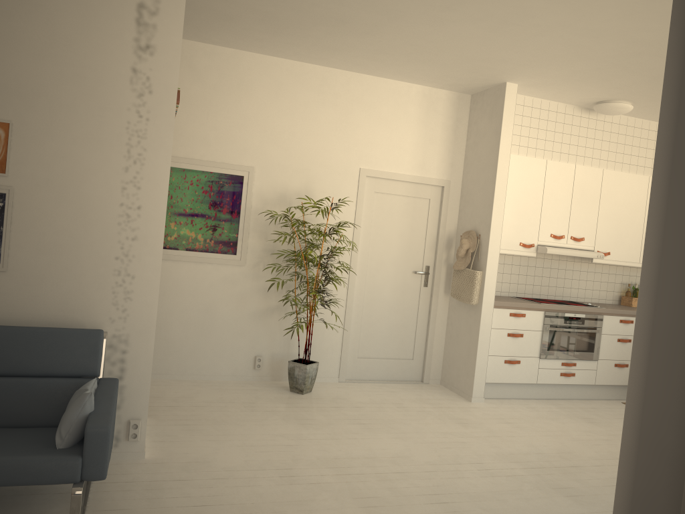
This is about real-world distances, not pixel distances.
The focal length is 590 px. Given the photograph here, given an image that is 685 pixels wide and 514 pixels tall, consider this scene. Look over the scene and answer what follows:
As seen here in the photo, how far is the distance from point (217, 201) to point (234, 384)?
5.27ft

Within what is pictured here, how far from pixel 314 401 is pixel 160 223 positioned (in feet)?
7.30

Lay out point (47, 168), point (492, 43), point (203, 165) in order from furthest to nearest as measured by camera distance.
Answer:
point (203, 165) > point (492, 43) > point (47, 168)

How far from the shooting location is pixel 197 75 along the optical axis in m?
5.05

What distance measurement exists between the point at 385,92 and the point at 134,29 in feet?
9.25

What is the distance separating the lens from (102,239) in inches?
129

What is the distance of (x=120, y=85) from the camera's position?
3.25m

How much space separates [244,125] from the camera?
5204 mm

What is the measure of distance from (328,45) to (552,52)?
1727 mm

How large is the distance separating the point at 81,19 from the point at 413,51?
2.53 meters

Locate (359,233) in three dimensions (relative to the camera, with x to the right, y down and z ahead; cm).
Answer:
(16, -18, 559)

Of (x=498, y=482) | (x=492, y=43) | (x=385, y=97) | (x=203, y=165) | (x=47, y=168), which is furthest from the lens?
(x=385, y=97)

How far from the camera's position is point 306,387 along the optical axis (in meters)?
5.08

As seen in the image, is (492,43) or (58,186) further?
(492,43)

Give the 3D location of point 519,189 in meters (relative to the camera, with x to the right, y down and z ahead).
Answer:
(1.71, -0.61, 5.73)

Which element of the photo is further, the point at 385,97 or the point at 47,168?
the point at 385,97

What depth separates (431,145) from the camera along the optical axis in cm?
577

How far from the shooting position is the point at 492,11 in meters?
3.75

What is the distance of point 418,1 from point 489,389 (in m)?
3.52

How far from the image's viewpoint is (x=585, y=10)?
3597mm

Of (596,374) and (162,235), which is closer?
(162,235)

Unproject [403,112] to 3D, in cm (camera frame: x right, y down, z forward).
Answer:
(58, -134, 566)

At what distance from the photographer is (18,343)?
2961 millimetres
